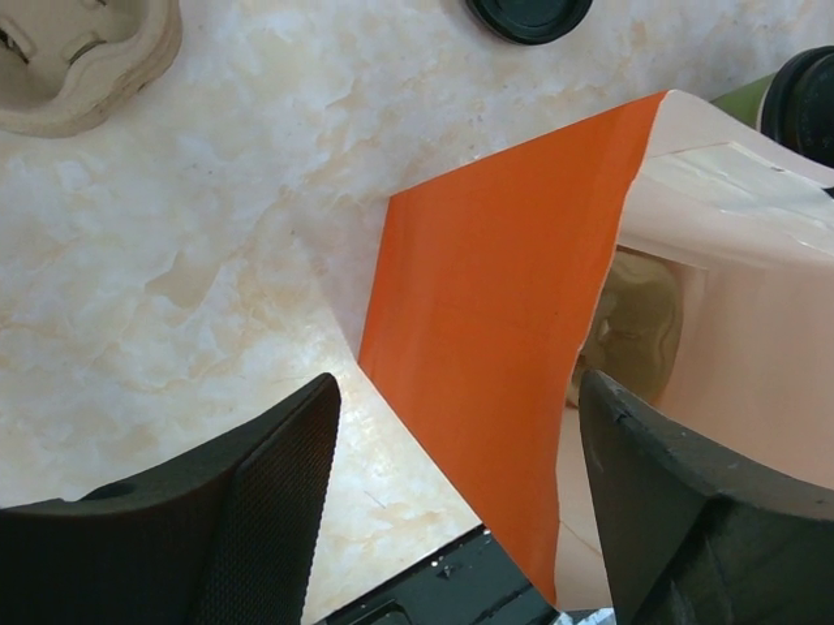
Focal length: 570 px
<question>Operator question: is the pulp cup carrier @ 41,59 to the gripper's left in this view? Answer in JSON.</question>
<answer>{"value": true}</answer>
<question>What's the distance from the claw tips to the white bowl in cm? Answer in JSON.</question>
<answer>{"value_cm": null}</answer>
